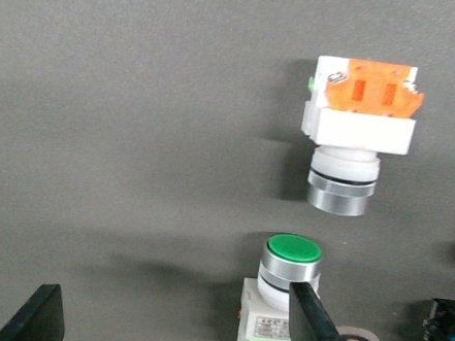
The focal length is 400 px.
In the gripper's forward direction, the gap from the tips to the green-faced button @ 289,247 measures 1.9 centimeters.
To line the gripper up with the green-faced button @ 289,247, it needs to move 5.0 centimeters right.
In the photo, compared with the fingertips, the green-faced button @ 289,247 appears higher.
